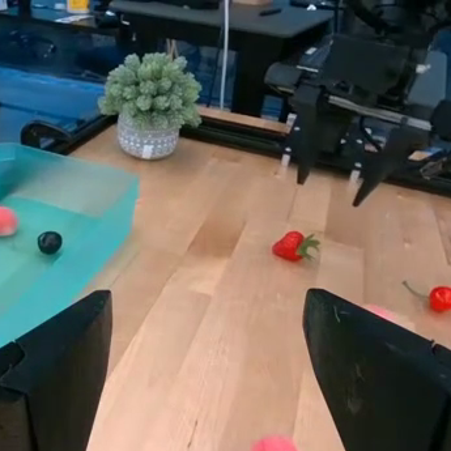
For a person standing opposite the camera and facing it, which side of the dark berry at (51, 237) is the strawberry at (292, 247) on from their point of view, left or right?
Left
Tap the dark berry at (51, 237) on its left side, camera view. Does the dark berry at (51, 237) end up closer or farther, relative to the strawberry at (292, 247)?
Closer
